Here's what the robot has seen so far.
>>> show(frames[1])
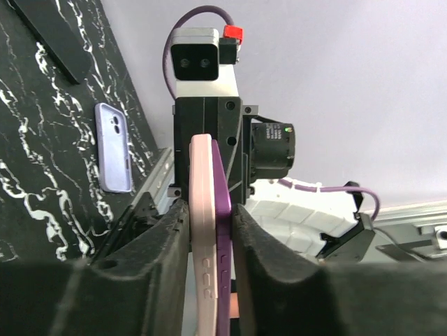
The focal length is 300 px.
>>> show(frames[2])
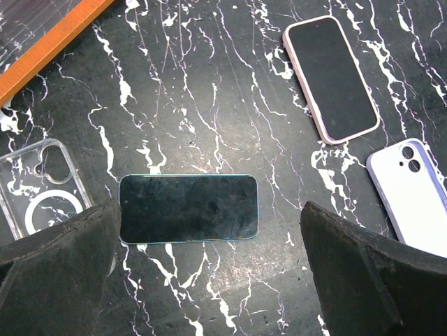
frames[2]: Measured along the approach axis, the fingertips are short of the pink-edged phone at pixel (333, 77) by 9.1 inches.
